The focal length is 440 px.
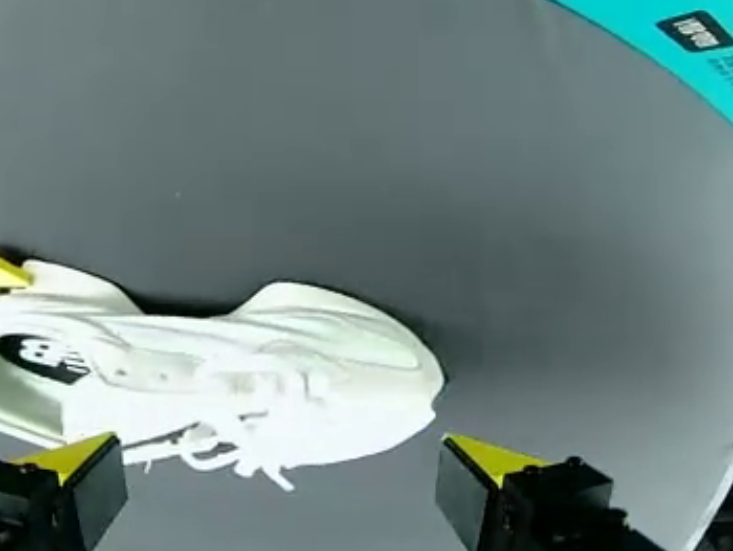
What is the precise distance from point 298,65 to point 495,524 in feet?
0.83

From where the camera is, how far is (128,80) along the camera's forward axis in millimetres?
221

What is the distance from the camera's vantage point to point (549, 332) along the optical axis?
330 mm

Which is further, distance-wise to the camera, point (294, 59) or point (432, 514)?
point (432, 514)

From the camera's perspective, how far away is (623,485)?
1.346ft

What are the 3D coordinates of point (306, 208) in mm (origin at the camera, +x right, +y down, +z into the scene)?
(-36, -41, 265)

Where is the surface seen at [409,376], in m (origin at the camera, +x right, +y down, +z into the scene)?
(0.024, 0.054, 0.236)

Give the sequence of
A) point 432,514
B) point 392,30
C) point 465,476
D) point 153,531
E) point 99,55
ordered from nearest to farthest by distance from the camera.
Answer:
point 465,476 → point 99,55 → point 392,30 → point 153,531 → point 432,514

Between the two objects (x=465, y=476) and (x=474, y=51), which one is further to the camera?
(x=474, y=51)

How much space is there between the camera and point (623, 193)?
0.33 metres

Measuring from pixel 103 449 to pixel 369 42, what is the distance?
264 mm

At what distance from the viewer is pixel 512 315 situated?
317 millimetres

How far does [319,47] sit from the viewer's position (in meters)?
0.25

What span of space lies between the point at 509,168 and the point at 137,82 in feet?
0.83

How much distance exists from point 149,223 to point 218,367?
0.384ft

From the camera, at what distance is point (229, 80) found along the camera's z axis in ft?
0.78

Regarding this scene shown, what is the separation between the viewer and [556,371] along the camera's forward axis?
340mm

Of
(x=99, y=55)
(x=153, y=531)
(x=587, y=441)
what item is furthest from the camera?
(x=587, y=441)

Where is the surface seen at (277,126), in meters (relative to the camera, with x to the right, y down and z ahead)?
(-0.051, -0.090, 0.251)

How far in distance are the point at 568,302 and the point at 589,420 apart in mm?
129

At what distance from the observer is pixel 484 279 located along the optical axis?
30.5 cm

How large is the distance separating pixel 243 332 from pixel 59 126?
0.18 metres

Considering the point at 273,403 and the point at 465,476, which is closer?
the point at 465,476
